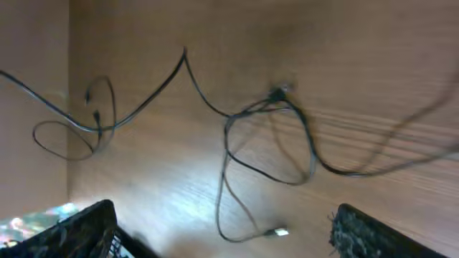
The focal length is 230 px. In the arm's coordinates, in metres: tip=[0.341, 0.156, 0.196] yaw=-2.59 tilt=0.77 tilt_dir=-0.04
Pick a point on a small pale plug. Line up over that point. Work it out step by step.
Small pale plug: at (280, 231)
Spot straight below the gripper: (345, 156)
Gap right in the image: about -0.076 m
Gap up in the image: about -0.107 m
Image right, in the arm's axes = (cos(yaw), sin(yaw)) = (cos(-2.59), sin(-2.59)) = (-0.852, -0.524)
Image up, in the arm's axes = (-sin(yaw), cos(yaw)) = (0.524, -0.852)
Move = gap right * image right + gap up * image up = -0.076 * (-0.852, -0.524) + (-0.107) * (0.524, -0.852) = (0.009, 0.131) m
New position = tip + move = (0.341, 0.156) + (0.009, 0.131) = (0.350, 0.287) m
Length of the move = sqrt(0.009^2 + 0.131^2) = 0.131 m
Lined up before the move (within 0.02 m)? 0.131 >= 0.02, so no
